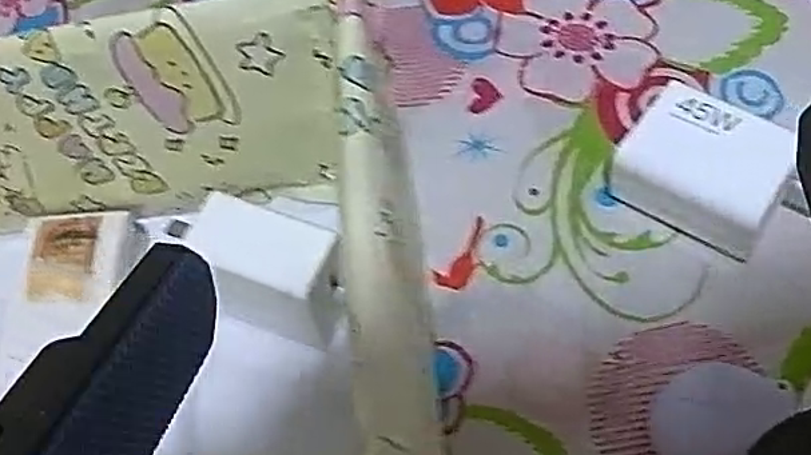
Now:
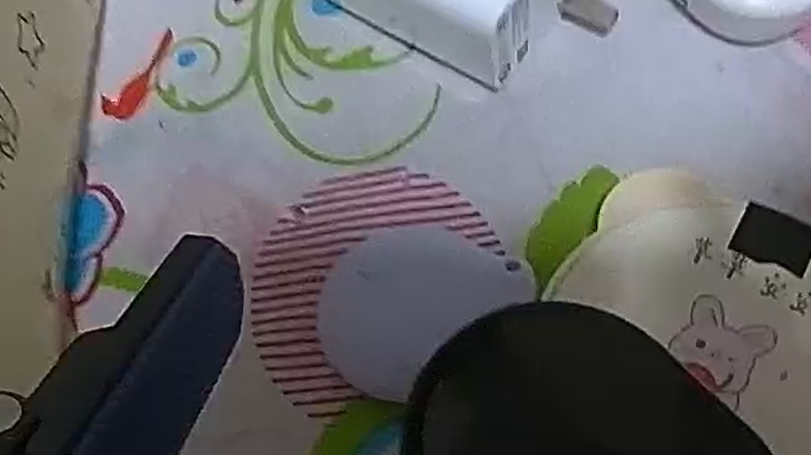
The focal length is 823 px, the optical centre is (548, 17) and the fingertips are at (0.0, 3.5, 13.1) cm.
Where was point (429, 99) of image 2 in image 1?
[698, 270]
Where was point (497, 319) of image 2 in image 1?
[792, 424]
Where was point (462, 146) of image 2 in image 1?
[728, 304]
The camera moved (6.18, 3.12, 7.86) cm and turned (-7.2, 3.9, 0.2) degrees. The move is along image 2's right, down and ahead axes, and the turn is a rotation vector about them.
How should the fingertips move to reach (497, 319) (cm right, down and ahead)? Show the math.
Match in image 1: (792, 424)
Lens distortion: too large to triangulate
Estimated depth ≈ 13.3 cm
Right of the camera ≈ -0.9 cm
Down from the camera ≈ 5.1 cm
Offset = (right, down, depth) - fingertips = (-0.9, 5.1, 13.3) - (0.0, 3.5, 13.1) = (-0.9, 1.6, 0.2) cm
Would the fingertips close on that exact spot? maybe
